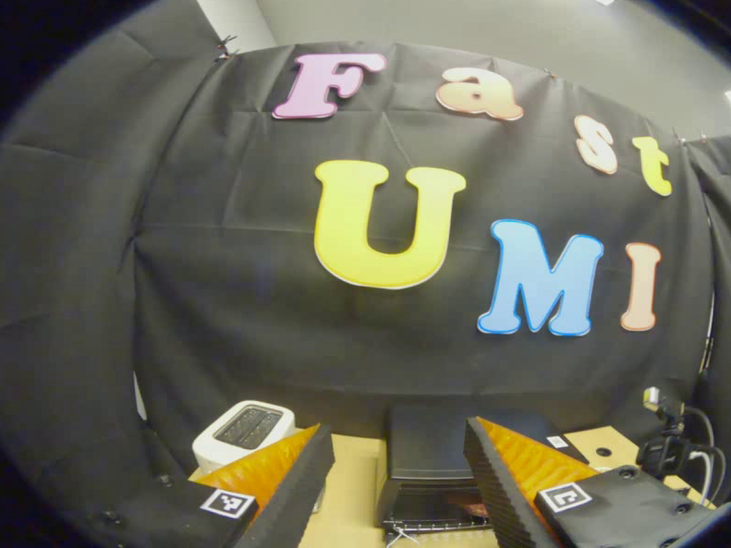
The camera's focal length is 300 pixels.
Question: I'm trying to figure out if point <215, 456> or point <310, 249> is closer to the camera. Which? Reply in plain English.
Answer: Of point <215, 456> and point <310, 249>, the lower depth value goes to point <215, 456>.

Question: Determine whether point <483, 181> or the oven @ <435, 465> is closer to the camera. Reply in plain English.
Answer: Looking at point <483, 181> and the oven @ <435, 465>, the camera sits closer to the oven @ <435, 465>.

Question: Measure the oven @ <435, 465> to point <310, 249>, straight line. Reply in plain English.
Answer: The actual distance between the oven @ <435, 465> and point <310, 249> is close to 22 in.

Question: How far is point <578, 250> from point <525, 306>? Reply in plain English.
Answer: Straight-line distance, point <578, 250> to point <525, 306>: 9 in.

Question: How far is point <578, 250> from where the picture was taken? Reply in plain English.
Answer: Point <578, 250> has a depth from the camera of 25 in.

